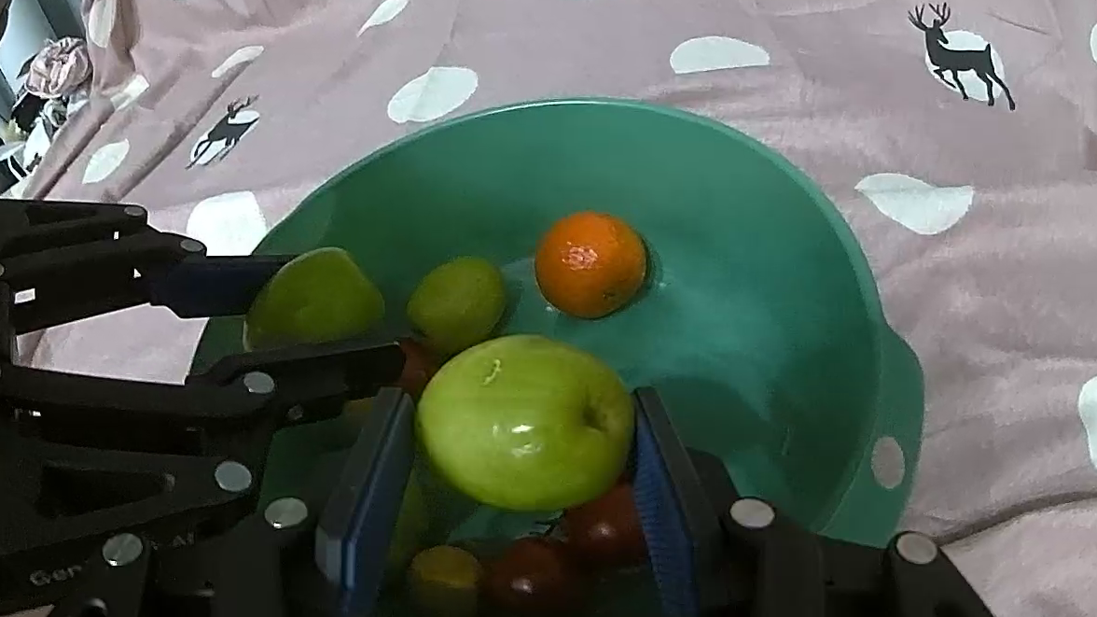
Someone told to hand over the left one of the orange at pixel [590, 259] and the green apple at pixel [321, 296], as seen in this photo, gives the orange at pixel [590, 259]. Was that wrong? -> yes
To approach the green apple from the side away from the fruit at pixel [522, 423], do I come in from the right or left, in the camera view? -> left
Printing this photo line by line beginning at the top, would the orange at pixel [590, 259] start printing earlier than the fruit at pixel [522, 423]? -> yes
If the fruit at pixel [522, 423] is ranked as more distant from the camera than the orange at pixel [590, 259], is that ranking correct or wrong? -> wrong
